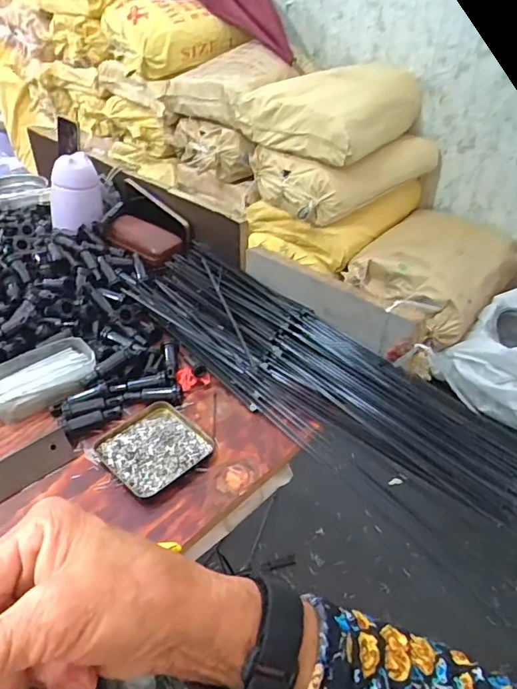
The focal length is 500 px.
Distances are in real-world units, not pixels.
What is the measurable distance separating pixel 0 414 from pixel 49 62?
84.41 inches

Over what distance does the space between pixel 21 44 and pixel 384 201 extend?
1.816 m

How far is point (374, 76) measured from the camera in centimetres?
157.8

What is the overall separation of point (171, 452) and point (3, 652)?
334 millimetres

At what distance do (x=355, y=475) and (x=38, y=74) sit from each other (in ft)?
7.250

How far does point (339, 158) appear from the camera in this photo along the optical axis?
1.410 metres

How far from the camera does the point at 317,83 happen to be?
1584 millimetres

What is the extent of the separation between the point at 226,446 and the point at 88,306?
0.879ft

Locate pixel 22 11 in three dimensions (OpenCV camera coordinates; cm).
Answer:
(-100.2, -141.2, 210.9)

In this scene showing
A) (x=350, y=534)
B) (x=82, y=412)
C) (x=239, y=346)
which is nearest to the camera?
(x=82, y=412)

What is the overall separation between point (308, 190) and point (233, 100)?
1.250ft

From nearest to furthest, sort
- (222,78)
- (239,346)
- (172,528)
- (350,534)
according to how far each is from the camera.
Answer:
(172,528) < (239,346) < (350,534) < (222,78)

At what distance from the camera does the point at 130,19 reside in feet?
5.657

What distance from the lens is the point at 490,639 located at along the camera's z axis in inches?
41.26

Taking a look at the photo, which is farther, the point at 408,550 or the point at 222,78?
the point at 222,78

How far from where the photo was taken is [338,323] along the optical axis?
0.635 meters

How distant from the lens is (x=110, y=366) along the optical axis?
1.881 ft

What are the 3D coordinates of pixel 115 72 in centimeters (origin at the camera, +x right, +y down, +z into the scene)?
(-53.1, -101.2, 184.8)

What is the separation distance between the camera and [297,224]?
1607 millimetres

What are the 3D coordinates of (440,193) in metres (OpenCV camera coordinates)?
(0.594, -0.493, 1.625)

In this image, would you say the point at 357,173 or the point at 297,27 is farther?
the point at 297,27

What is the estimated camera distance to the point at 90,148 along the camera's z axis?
7.306 feet

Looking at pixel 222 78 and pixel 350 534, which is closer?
pixel 350 534
